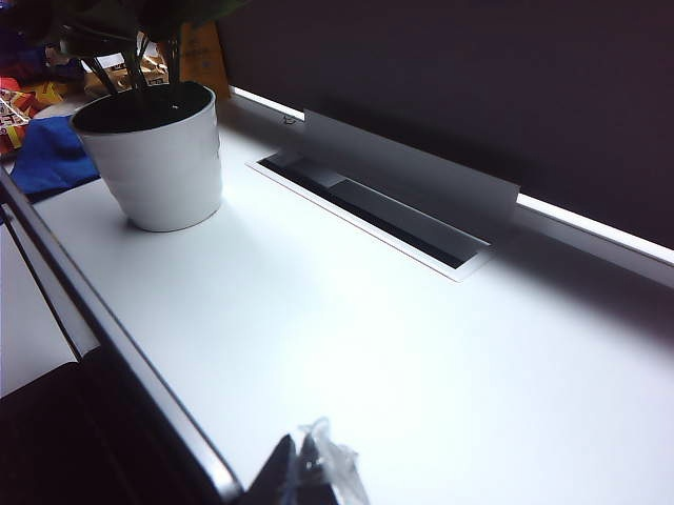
depth of pixel (415, 243) - 20.7 inches
viewer distance to pixel (367, 449) - 13.2 inches
nearest to cam (pixel (490, 238)|pixel (473, 484)) - Pixel (473, 484)
pixel (367, 449) distance from pixel (12, 305) - 15.6 inches
pixel (490, 26) distance to camera - 18.9 inches
pixel (444, 304) depth value - 17.5 inches
